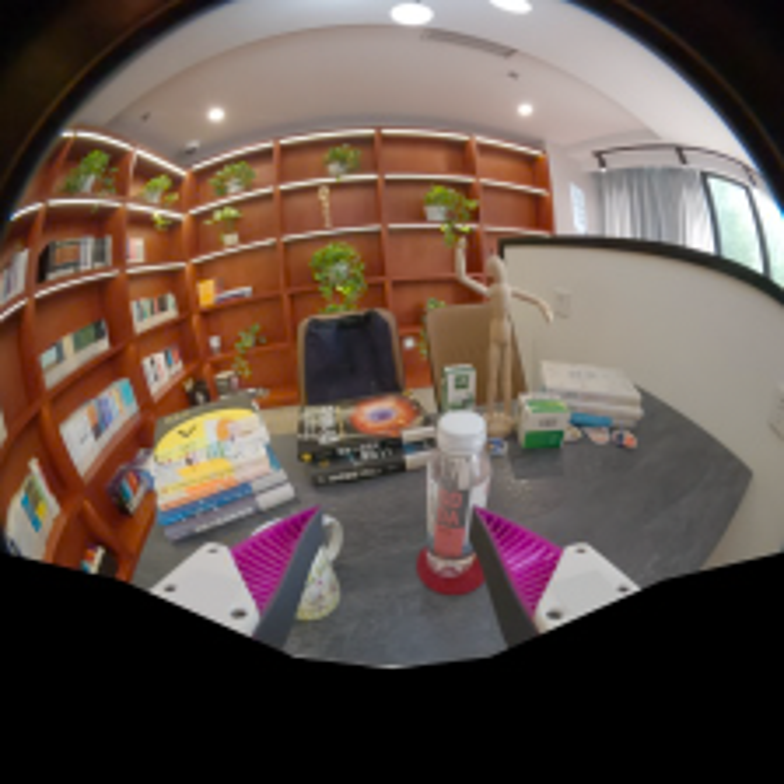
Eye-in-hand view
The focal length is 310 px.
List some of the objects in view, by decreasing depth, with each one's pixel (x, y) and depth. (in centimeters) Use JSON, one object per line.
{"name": "green potted plant", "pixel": [250, 337], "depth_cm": 230.9}
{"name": "green potted plant", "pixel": [337, 271], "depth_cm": 205.2}
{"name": "green potted plant", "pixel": [442, 204], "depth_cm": 203.2}
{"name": "green potted plant", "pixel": [229, 218], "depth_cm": 186.9}
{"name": "green potted plant", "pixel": [344, 159], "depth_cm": 181.2}
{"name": "green potted plant", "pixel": [239, 176], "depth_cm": 167.7}
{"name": "chair", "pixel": [453, 334], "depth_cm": 112.1}
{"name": "chair", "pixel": [358, 355], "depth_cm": 106.1}
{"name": "book", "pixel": [341, 428], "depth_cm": 53.3}
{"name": "green and white box", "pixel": [456, 379], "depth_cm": 52.6}
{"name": "green and white box", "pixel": [544, 421], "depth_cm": 48.1}
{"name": "wooden mannequin figure", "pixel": [498, 292], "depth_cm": 47.2}
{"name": "book", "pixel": [358, 463], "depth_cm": 47.0}
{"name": "red round coaster", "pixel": [470, 579], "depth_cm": 28.9}
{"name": "white floral mug", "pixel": [320, 596], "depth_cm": 24.4}

